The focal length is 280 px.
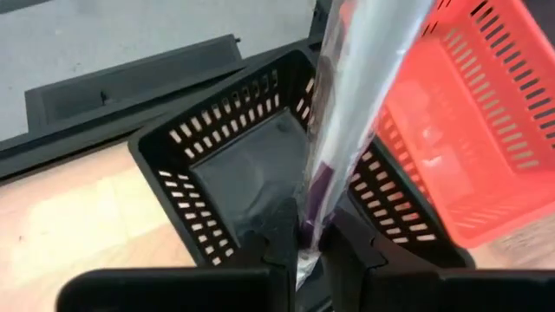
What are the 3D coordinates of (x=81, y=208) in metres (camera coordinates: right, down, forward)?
(-0.130, 0.032, 0.182)

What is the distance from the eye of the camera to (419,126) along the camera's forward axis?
0.209 meters

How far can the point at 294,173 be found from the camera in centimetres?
19.2

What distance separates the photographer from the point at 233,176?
0.627 feet

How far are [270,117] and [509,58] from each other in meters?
0.165

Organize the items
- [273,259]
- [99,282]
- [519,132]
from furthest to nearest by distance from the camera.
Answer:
1. [519,132]
2. [273,259]
3. [99,282]

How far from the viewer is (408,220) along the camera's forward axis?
156 mm

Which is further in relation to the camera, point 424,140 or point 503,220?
point 424,140

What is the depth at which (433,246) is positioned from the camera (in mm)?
148

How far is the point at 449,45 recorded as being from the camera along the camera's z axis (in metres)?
0.219

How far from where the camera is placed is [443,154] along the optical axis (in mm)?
205

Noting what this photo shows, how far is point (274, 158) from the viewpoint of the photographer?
0.195 m

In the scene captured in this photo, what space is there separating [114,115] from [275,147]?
0.107 metres

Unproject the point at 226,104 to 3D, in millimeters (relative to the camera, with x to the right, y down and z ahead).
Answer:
(-32, -33, 169)

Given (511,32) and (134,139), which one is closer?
(134,139)

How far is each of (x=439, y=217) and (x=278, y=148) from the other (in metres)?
0.105

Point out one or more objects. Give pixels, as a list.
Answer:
- clear-wrapped toothbrush [348,130]

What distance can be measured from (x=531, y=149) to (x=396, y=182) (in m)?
0.119
